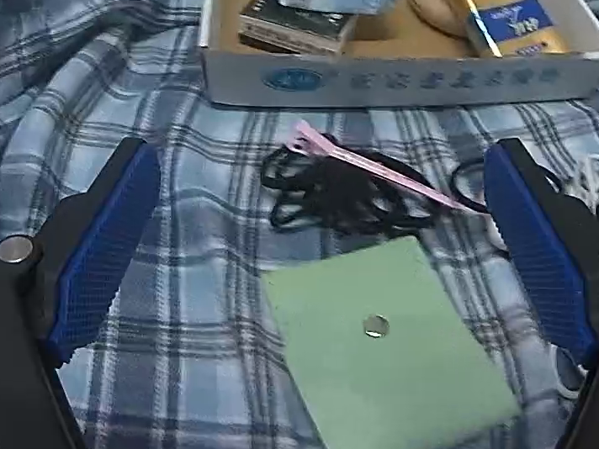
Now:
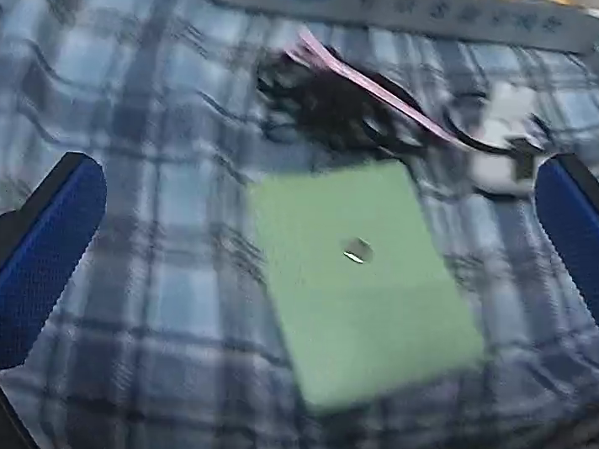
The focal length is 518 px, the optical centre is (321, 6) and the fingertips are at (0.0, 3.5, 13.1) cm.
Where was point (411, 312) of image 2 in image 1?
[436, 378]
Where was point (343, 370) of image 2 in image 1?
[373, 440]
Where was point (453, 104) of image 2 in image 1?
[459, 172]
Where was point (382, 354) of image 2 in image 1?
[410, 421]
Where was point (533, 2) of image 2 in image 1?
[528, 57]
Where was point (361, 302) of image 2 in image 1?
[384, 375]
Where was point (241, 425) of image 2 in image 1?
out of view
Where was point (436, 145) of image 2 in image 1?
[447, 215]
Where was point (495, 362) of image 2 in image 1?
[528, 416]
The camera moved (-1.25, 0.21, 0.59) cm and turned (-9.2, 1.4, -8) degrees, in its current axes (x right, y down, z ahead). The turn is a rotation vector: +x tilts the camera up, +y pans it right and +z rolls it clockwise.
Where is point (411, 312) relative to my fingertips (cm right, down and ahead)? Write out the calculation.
In image 1: (436, 378)
Lens distortion: large, but it mostly cancels out here
With the camera's turn undone = (436, 378) rotated by (9.2, -1.4, 8) degrees = (370, 273)
Parallax in x = 370 − 411 = -41 px
Pixels from centre = 370 − 321 = 49 px
Depth = (focal length × move right − pixels from centre × move ahead) ÷ parallax = (518 × (-1.25) − 49 × 0.59) ÷ (-41) = (-647.5 − 28.91) ÷ (-41) = -676.41 ÷ (-41) = 16.5 cm
Right of the camera ≈ 3.3 cm
Down from the camera ≈ 11.3 cm
From the fingertips = (right, down, depth) − fingertips = (3.3, 11.3, 16.5) − (0.0, 3.5, 13.1) = (3.3, 7.8, 3.4) cm
Between the fingers? no
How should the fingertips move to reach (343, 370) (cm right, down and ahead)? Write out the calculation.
In image 1: (373, 440)
Lens distortion: too large to triangulate
Depth ≈ 14.2 cm
Right of the camera ≈ 0.7 cm
Down from the camera ≈ 12.2 cm
From the fingertips = (right, down, depth) − fingertips = (0.7, 12.2, 14.2) − (0.0, 3.5, 13.1) = (0.7, 8.7, 1.1) cm
Between the fingers? no
